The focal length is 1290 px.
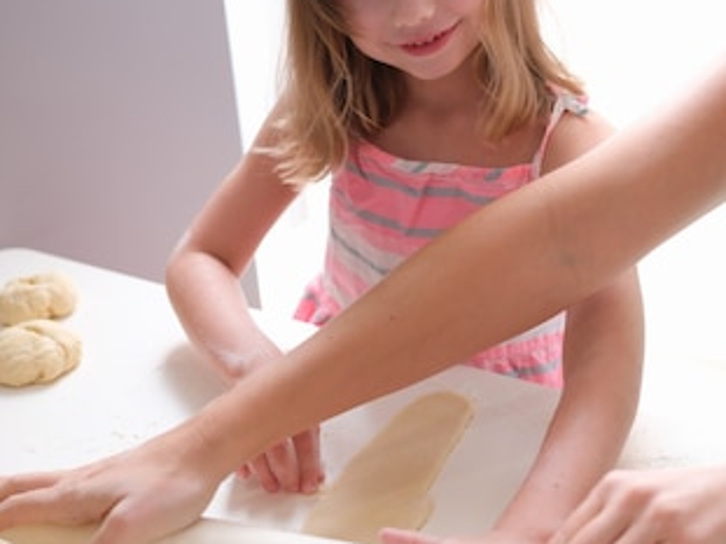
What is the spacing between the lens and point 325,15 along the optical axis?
131cm

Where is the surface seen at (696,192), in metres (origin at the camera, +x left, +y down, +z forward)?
(-0.28, -0.07, 1.05)

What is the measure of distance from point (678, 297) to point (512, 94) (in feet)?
4.87

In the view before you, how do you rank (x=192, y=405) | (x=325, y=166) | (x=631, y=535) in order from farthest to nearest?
(x=325, y=166) → (x=192, y=405) → (x=631, y=535)

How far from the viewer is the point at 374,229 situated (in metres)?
1.44

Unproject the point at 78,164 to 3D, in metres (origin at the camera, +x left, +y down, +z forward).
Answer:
(0.36, -0.14, 1.66)

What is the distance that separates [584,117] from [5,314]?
625 mm

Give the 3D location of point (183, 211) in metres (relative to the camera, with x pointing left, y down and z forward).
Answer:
(0.25, -0.09, 1.85)

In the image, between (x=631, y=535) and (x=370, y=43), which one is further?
(x=370, y=43)

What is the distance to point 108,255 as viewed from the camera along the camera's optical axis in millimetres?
1759

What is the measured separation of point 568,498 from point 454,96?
0.58 m

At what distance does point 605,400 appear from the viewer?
1.04 meters

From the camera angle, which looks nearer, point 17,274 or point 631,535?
point 631,535

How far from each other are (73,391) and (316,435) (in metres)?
0.27

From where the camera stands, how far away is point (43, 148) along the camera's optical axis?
1600 millimetres

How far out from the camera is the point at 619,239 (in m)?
1.07

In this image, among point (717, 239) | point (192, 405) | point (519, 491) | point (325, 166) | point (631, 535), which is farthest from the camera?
point (717, 239)

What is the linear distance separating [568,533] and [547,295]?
28 centimetres

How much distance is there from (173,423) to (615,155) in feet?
1.48

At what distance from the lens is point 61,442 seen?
1.15 m

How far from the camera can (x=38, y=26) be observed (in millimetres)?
1554

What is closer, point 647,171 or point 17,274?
point 647,171

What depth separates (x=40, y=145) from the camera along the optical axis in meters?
1.60
